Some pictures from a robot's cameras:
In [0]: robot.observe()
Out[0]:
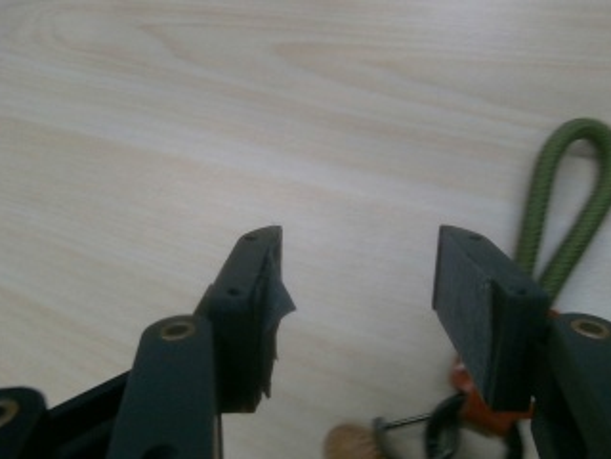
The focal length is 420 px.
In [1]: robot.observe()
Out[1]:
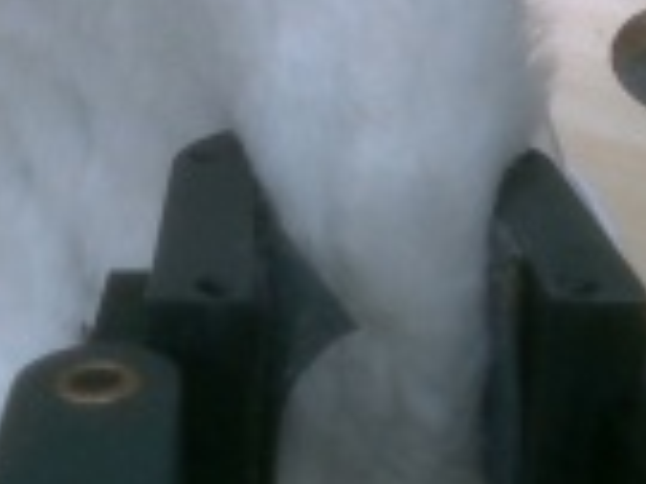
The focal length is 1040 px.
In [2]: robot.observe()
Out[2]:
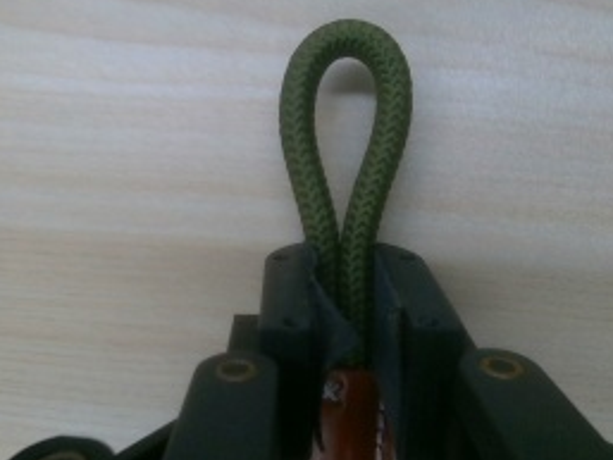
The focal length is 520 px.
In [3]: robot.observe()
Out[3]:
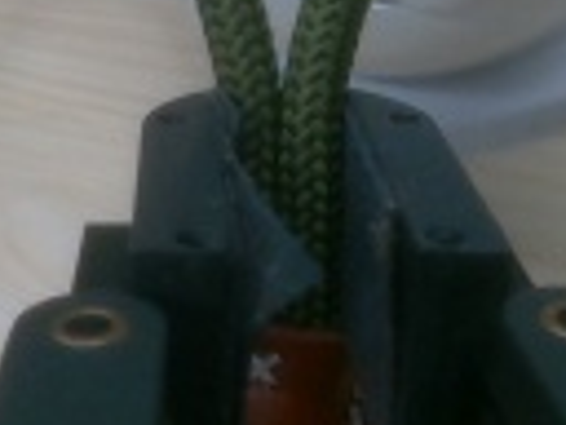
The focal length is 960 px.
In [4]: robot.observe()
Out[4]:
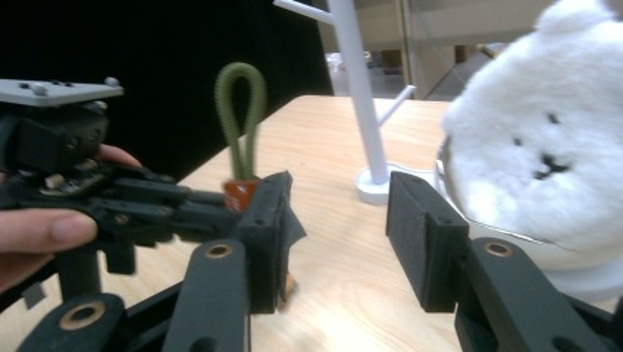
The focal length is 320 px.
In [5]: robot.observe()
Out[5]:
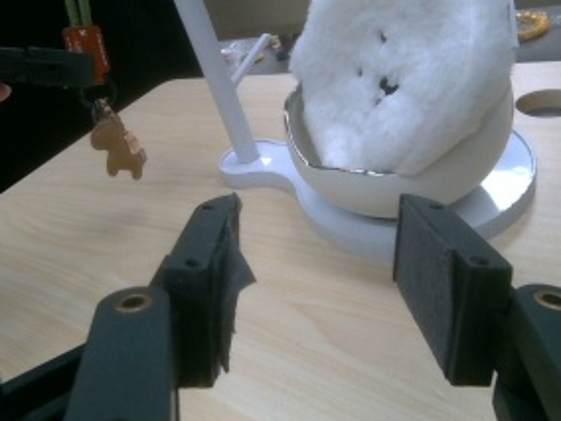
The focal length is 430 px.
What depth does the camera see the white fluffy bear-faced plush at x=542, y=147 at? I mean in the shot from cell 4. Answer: 7.5 inches
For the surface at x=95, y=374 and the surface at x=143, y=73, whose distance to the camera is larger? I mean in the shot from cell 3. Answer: the surface at x=143, y=73
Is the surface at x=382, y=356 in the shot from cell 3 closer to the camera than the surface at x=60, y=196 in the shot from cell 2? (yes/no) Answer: yes
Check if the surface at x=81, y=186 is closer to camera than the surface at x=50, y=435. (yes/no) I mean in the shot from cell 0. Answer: no
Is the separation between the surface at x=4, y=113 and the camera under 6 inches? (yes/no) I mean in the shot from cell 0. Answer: no
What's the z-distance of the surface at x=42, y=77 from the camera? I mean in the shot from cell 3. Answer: 13.1 inches
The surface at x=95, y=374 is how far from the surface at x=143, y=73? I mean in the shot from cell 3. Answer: 10.6 inches
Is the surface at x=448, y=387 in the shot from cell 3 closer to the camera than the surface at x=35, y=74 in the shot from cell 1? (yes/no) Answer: yes
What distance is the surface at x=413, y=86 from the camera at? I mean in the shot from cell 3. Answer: 10.8 inches
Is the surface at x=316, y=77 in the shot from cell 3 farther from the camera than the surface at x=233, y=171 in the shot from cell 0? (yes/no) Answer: no
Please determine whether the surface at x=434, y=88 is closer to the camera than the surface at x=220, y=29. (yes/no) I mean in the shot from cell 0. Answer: yes
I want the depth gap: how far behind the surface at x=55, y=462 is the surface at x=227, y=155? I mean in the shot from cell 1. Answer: 1.3 inches
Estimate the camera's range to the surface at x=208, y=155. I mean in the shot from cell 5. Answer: 17.8 inches
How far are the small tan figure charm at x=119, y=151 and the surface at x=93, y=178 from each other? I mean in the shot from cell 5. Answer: 6.8 inches
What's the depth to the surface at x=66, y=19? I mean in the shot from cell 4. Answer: 29.0 inches
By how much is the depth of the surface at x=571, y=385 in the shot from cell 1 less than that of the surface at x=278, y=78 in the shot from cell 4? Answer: 46.7 inches
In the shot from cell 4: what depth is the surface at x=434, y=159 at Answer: 15.2 inches
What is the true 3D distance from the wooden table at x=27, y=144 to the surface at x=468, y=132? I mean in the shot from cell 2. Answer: 4.3 inches
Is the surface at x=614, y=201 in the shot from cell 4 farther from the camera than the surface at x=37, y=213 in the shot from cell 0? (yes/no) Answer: no
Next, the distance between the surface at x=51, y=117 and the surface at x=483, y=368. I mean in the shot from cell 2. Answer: 4.7 inches
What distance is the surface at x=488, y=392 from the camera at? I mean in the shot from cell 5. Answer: 7.6 inches
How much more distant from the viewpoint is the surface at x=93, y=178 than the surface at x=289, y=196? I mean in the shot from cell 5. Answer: 5.0 inches
